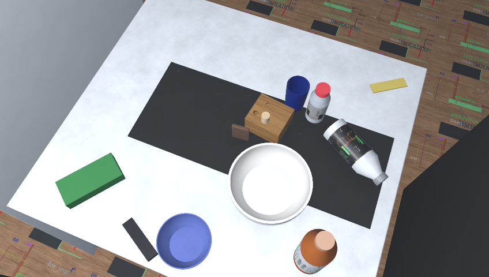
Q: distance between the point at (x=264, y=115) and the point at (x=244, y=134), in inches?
2.6

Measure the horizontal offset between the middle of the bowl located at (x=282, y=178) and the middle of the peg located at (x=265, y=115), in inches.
5.5

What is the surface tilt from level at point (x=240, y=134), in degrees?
90

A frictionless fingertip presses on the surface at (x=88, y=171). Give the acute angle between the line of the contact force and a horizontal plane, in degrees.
90

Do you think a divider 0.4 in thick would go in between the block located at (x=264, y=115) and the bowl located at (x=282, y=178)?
Yes

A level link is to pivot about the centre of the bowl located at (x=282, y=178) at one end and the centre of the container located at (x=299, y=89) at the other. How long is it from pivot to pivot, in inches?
8.7

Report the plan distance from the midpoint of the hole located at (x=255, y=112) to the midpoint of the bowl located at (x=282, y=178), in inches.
6.3

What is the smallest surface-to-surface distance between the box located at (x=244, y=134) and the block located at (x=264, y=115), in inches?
0.6

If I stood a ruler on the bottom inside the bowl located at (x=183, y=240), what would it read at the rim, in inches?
1.5

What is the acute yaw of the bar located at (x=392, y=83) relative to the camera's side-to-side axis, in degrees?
13

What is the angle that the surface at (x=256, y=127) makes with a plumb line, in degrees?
1

